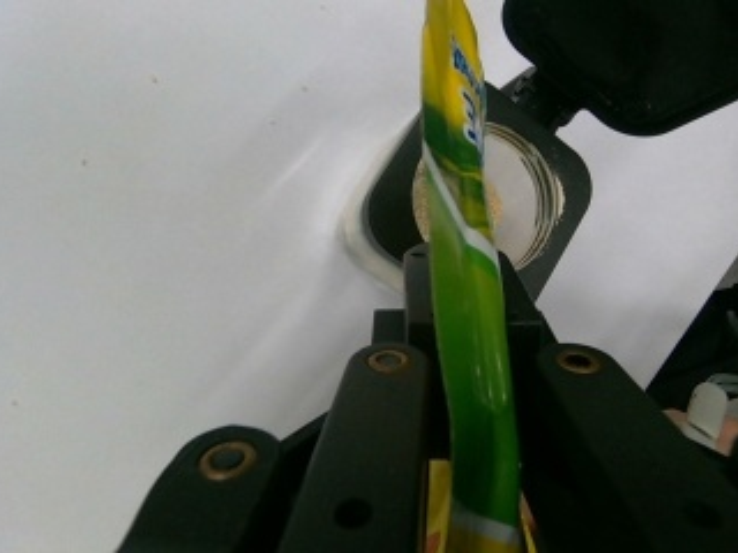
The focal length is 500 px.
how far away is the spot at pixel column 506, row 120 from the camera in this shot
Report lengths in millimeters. 182 mm
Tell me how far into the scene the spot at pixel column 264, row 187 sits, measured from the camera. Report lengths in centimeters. 24.5 cm
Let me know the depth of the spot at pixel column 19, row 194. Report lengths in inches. 8.8 in
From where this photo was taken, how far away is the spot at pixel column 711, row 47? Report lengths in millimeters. 135 mm
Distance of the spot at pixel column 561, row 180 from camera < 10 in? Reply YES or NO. YES
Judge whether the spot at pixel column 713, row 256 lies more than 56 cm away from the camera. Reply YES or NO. NO
